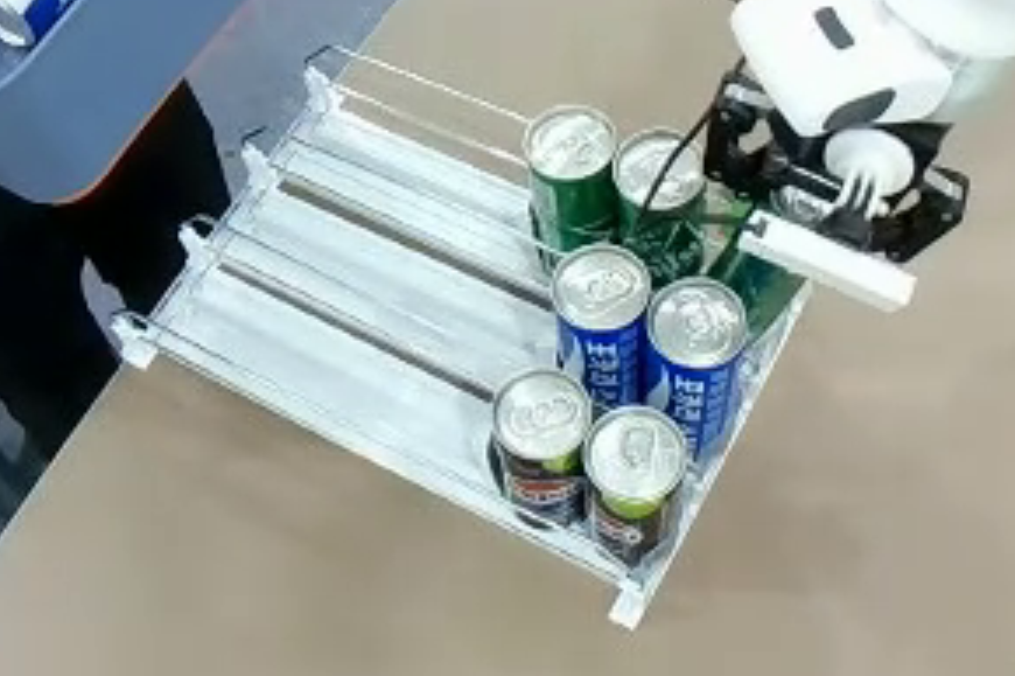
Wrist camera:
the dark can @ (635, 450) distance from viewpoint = 24 inches
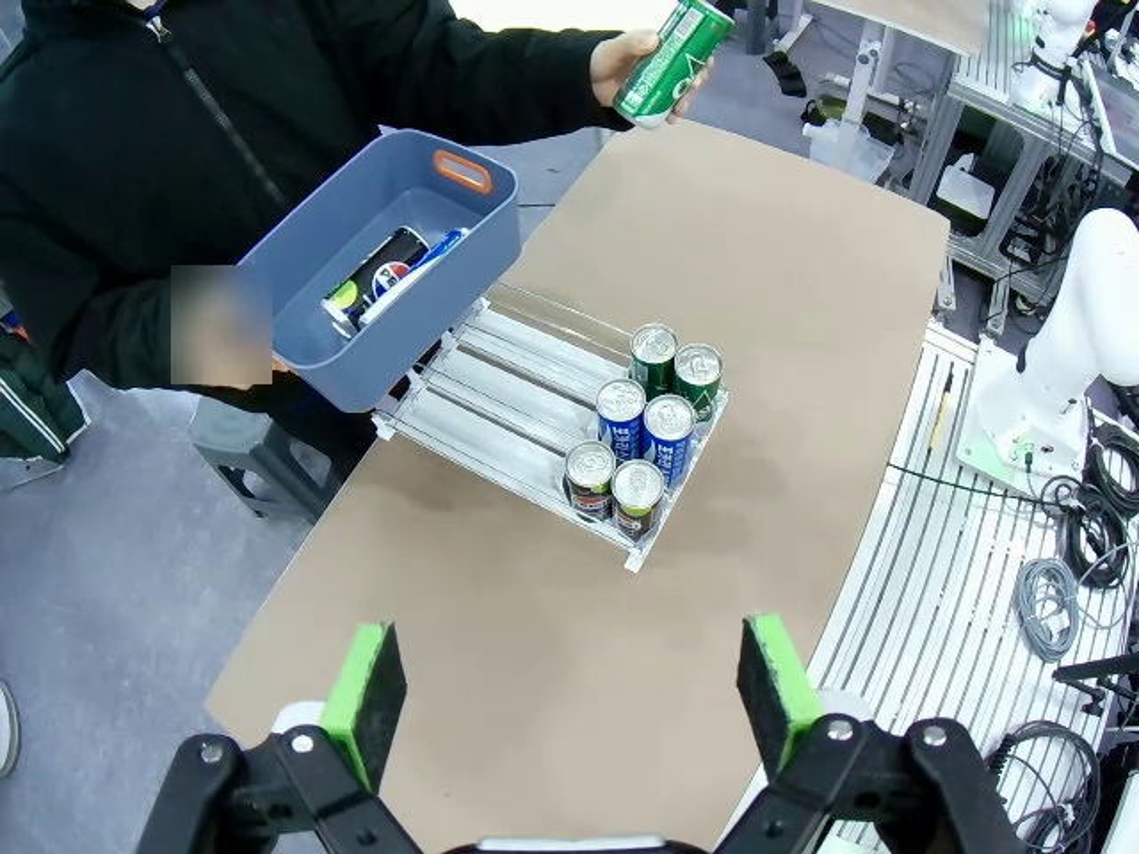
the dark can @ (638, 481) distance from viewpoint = 25 inches
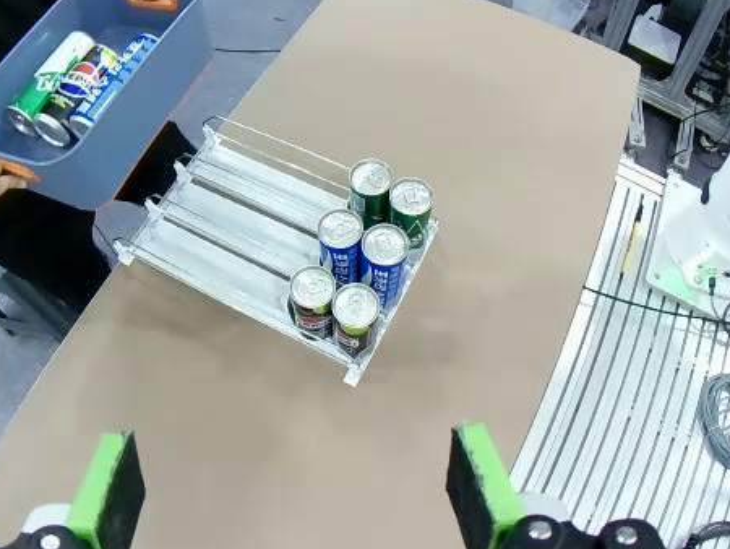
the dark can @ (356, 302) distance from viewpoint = 25 inches
